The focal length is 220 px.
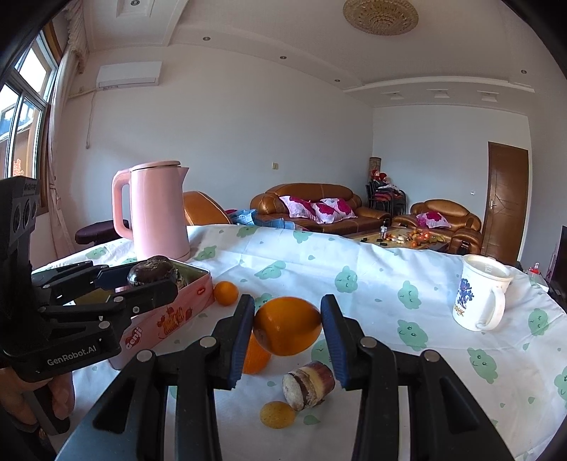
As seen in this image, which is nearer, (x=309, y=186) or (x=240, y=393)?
(x=240, y=393)

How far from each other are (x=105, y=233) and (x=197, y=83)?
204.9 cm

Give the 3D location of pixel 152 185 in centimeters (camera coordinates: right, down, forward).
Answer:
(-27.5, -12.1, 37.7)

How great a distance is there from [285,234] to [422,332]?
1.114ft

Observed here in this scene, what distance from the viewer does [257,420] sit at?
137 millimetres

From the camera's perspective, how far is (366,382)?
60mm

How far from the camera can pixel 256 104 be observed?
2.558 m

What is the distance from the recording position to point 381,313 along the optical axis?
0.955ft

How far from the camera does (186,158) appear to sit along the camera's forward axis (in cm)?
224.1

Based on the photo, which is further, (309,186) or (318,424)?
(309,186)

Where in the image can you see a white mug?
(478,298)

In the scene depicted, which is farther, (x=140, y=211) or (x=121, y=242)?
(x=121, y=242)

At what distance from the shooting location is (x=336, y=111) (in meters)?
3.438

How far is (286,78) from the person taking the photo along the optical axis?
268.8cm

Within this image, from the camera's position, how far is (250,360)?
0.592 feet

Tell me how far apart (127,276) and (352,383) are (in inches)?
7.26

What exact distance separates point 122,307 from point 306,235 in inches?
15.68

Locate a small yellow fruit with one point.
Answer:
(277, 414)

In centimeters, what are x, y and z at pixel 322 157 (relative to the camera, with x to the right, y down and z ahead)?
(62.4, -148.1, 348.4)
